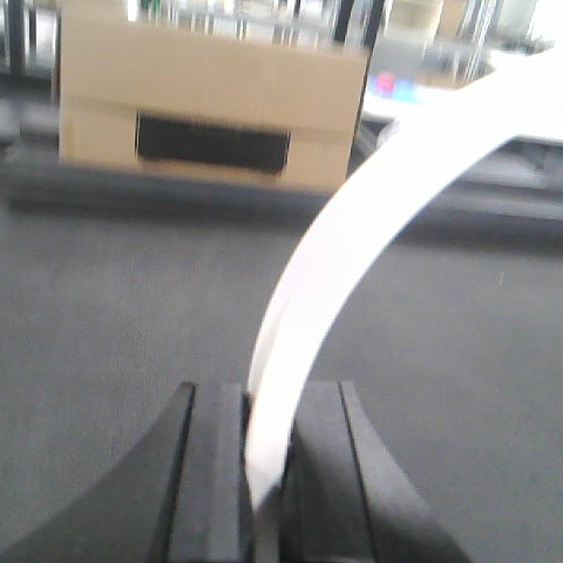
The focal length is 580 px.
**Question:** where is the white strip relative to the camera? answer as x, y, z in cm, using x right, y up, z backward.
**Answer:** (2.9, 1.8, -9.4)

